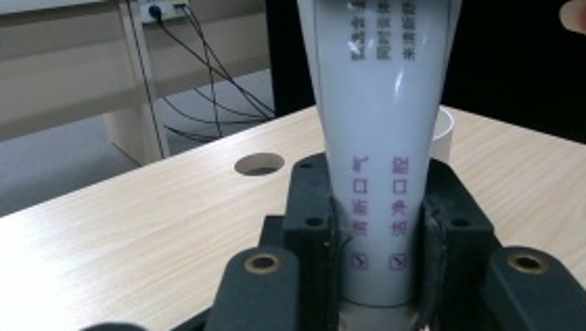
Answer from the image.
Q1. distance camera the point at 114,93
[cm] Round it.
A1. About 147 cm

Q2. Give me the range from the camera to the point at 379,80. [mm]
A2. About 77 mm

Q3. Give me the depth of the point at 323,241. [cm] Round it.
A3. About 8 cm

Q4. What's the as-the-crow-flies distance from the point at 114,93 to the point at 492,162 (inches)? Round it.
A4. About 51 in

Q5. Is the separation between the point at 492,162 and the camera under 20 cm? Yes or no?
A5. No

